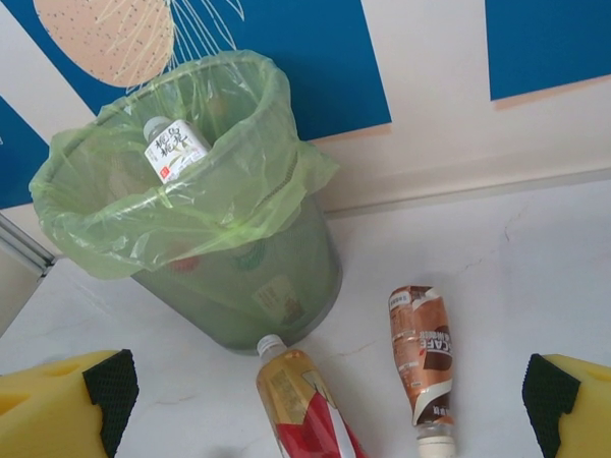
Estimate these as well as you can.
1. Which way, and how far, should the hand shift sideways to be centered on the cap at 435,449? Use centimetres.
9.3 cm right.
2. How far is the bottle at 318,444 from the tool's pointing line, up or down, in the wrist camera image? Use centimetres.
24.7 cm down.
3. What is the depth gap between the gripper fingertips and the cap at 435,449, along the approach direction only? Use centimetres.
15.3 cm.
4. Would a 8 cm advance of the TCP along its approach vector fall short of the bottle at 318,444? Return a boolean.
True
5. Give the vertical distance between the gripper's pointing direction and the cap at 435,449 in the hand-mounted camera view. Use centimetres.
25.1 cm down.
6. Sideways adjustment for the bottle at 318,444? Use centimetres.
0.8 cm left.
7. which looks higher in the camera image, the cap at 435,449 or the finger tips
The finger tips.
